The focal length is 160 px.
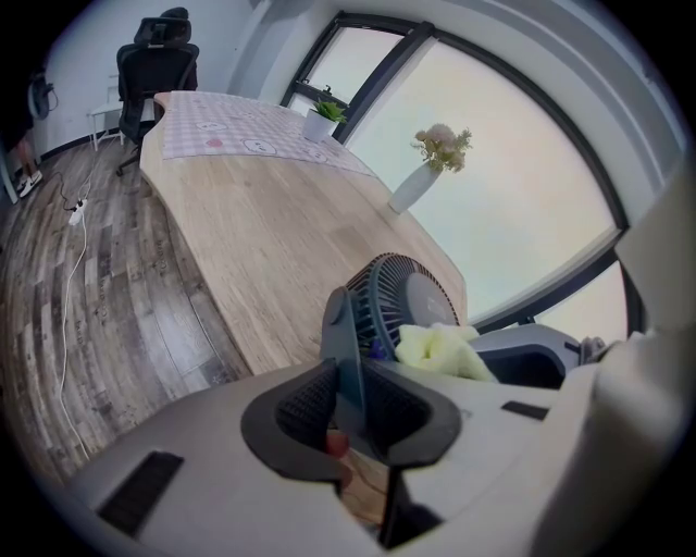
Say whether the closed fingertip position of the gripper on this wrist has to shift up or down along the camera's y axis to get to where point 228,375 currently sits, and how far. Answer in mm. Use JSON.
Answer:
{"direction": "down", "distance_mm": 25}

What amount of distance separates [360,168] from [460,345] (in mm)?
716

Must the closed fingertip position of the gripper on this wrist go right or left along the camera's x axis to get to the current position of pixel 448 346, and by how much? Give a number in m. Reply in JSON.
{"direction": "right", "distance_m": 0.049}

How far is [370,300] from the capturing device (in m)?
0.126

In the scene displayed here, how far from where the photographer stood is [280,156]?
1.040 feet

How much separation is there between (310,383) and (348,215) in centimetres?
31.3

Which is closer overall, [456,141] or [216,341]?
[216,341]

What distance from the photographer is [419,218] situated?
3.230 feet

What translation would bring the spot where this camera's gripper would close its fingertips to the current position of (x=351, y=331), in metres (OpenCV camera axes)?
(-0.005, -0.017, 0.004)

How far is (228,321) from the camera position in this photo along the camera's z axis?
126mm

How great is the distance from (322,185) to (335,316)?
325 millimetres

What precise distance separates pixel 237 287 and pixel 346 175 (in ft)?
1.531

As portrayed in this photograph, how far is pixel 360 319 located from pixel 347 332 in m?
0.014

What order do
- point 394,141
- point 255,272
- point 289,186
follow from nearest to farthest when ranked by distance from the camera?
point 255,272 → point 289,186 → point 394,141

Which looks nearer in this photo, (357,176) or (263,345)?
(263,345)

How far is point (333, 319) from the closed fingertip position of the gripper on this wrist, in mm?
34

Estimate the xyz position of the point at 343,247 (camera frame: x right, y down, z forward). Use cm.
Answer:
(-0.7, -5.2, 26.4)

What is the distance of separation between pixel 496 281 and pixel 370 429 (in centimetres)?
116.8

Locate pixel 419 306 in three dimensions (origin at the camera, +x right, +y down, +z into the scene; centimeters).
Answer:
(6.4, 2.4, 13.9)

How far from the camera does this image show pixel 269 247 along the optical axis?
187mm

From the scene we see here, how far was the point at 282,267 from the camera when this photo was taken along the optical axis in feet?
0.606

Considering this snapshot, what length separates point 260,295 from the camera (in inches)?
6.06

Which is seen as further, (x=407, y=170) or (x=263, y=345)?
(x=407, y=170)

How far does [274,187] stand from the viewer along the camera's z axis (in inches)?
9.80

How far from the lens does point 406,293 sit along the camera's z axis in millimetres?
139

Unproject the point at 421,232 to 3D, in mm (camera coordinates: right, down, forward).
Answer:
(279, -179, 582)

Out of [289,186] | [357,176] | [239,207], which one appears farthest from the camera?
[357,176]
